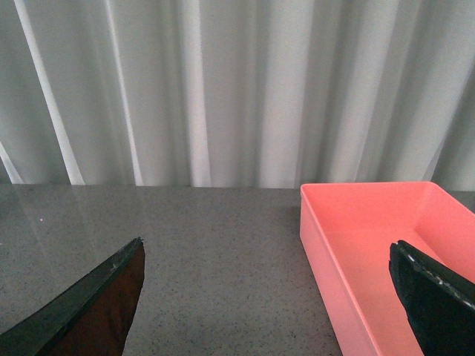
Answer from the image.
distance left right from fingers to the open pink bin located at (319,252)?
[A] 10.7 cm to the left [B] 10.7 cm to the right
B
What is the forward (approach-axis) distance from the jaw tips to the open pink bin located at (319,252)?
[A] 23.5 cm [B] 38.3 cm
A
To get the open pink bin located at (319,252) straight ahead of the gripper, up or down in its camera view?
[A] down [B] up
A
